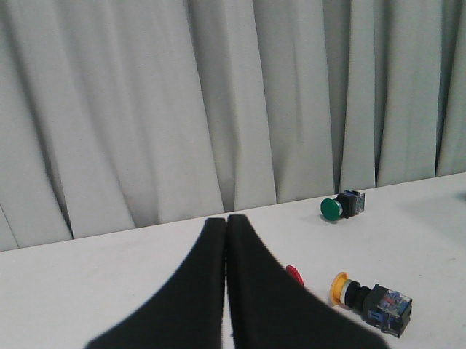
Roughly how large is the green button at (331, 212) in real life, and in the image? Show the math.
True size ≈ 3.6 cm
Edges: (331, 199), (331, 220)
Size in pixels = 220 − 199 = 21 px
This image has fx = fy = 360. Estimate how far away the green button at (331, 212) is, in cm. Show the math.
Depth = focal length × true size ÷ size in pixels = 360 × 3.6 ÷ 21 = 61.7 cm
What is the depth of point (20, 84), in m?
0.541
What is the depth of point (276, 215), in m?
0.645
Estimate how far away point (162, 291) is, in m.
0.076
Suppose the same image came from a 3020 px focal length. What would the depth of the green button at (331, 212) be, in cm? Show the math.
Depth = focal length × true size ÷ size in pixels = 3020 × 3.6 ÷ 21 = 517.7 cm
